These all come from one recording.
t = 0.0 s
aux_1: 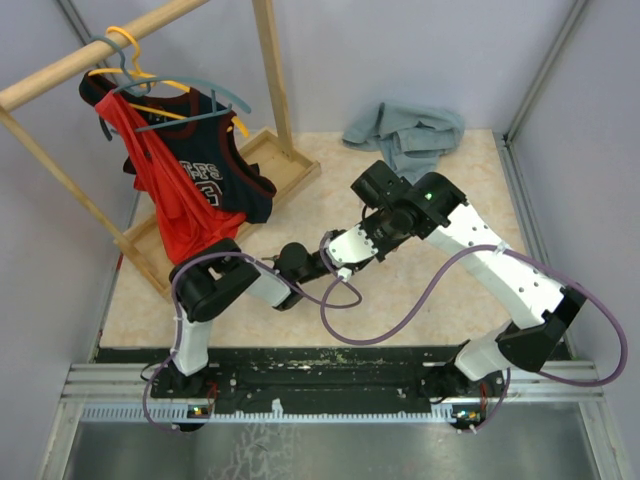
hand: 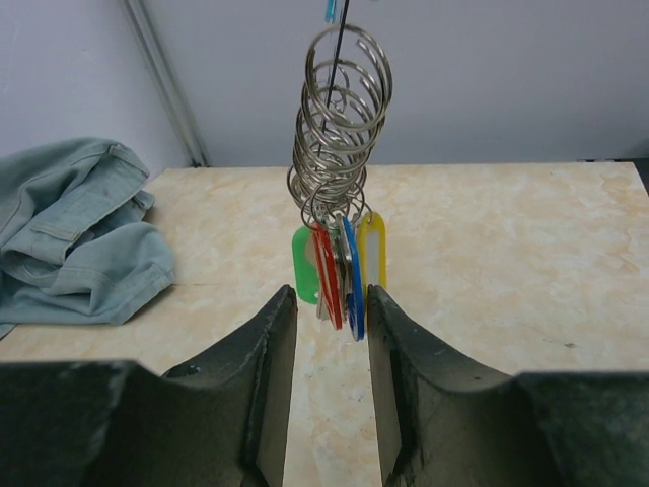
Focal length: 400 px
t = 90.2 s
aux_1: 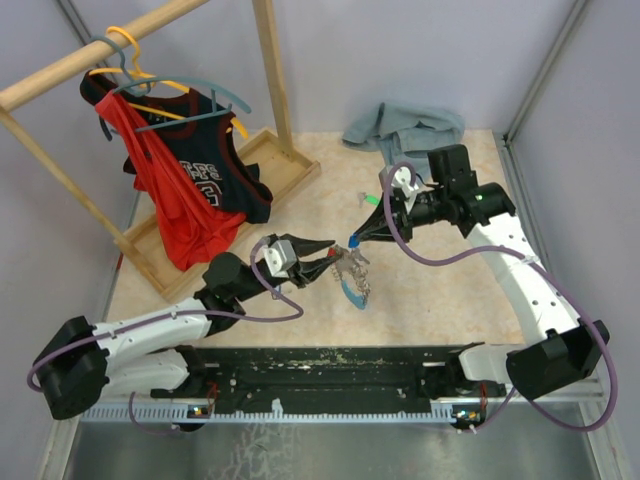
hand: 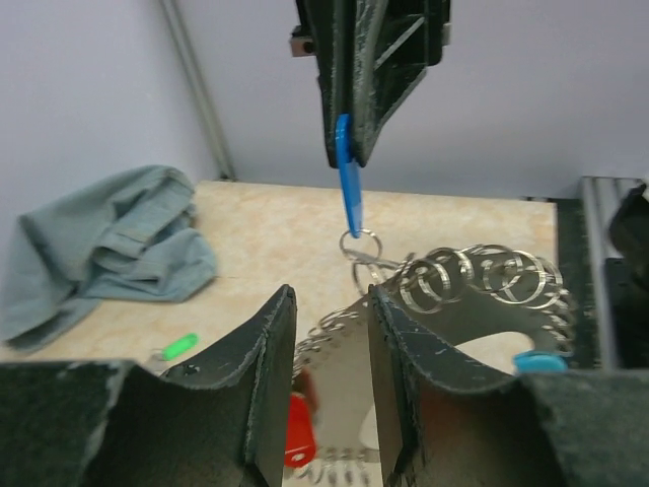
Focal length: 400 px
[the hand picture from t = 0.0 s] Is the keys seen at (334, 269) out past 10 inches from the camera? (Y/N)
N
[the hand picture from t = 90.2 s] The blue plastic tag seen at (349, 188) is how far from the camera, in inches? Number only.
5.6
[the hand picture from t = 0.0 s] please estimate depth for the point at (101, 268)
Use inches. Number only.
15.9
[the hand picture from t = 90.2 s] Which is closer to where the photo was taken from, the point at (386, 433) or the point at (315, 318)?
point at (386, 433)
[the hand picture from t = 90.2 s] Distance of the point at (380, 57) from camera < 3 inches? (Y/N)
N
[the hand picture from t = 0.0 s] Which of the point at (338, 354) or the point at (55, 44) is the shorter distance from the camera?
point at (338, 354)
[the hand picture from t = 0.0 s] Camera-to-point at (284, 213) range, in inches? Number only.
20.1
